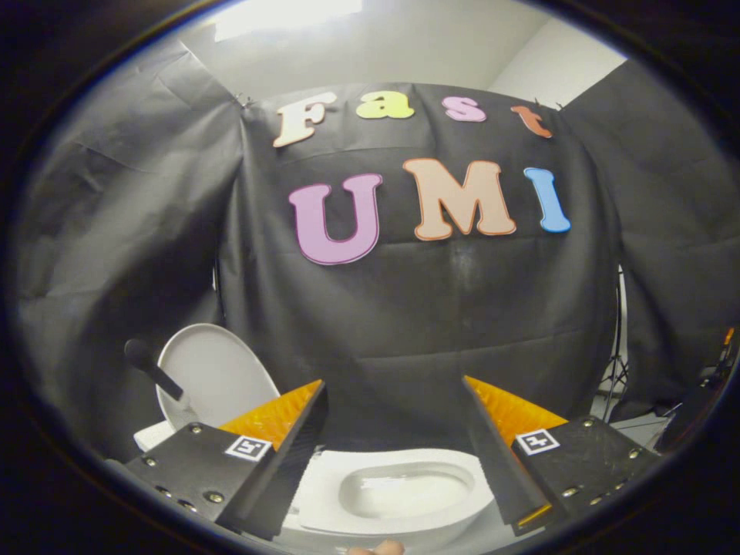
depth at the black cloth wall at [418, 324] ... 28.4 inches.
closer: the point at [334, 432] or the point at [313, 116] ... The point at [334, 432].
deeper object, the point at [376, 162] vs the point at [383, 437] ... The point at [376, 162].
